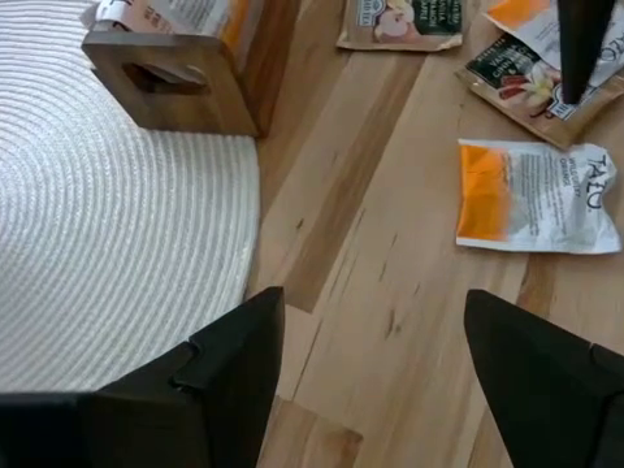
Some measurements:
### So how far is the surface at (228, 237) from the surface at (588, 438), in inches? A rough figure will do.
7

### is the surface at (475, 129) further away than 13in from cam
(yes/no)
No

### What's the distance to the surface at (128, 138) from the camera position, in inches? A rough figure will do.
10

